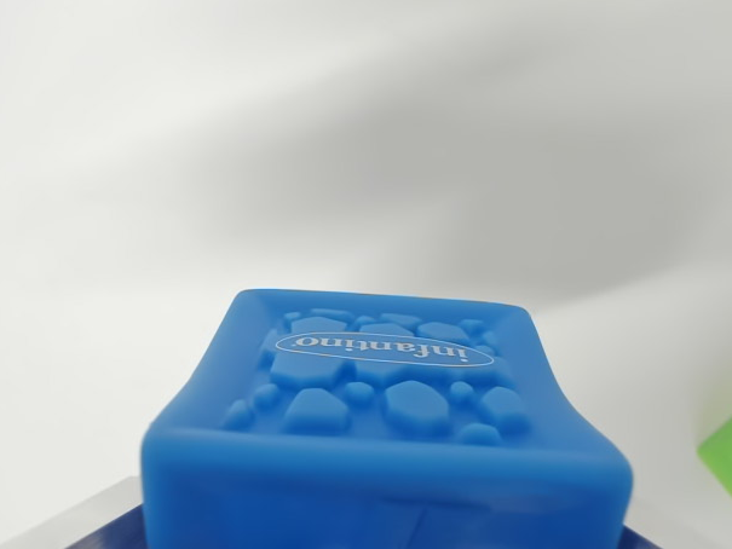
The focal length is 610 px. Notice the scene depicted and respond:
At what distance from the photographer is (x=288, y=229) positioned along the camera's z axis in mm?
211

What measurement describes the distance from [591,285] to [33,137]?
194 mm

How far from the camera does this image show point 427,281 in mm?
215

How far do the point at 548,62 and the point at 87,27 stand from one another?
0.471 feet

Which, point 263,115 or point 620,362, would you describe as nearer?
point 263,115

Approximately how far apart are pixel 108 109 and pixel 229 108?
0.128 ft

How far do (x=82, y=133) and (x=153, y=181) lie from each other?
26 mm

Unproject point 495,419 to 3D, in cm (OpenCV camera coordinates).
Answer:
(1.6, 1.8, 7.6)

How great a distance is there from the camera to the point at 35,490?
0.25 metres

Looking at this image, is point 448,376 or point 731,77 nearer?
point 448,376

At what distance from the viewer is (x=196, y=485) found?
0.229ft

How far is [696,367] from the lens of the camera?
22.1cm

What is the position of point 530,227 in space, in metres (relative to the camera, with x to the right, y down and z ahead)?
(0.056, -0.016, 0.208)

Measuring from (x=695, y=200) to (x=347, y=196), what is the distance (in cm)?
11.6

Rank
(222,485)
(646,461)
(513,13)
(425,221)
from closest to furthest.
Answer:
(222,485), (513,13), (425,221), (646,461)

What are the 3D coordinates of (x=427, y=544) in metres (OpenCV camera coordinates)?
(0.007, 0.032, 0.072)

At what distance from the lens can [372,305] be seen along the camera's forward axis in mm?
107

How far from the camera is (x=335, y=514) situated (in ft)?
0.23

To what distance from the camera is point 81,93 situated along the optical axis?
0.657 ft

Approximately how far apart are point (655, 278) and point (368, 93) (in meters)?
0.12

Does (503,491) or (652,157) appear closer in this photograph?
(503,491)

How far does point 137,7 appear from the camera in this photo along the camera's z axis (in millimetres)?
192

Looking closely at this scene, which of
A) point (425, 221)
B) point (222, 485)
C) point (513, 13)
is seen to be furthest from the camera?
point (425, 221)
